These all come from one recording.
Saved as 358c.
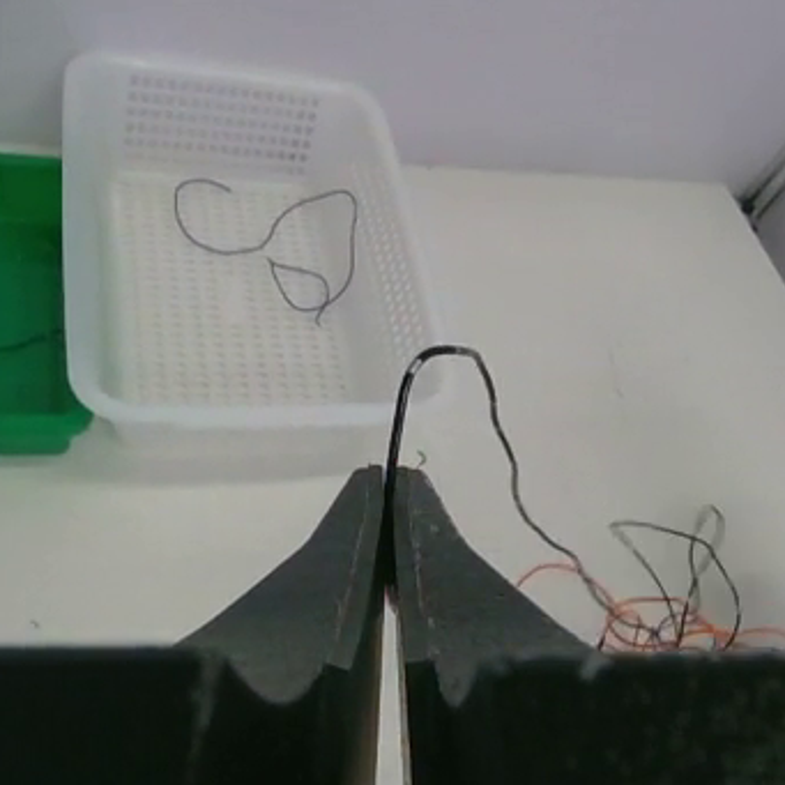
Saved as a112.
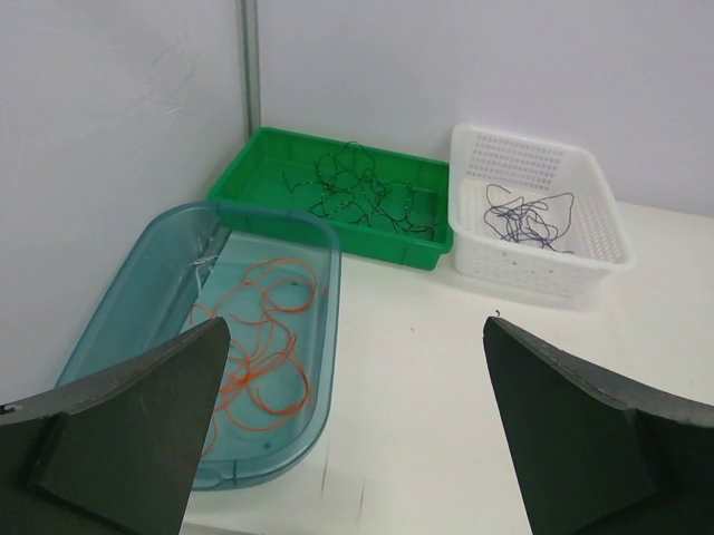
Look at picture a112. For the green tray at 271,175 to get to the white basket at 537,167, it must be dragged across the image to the right.
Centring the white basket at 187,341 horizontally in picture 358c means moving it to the right.
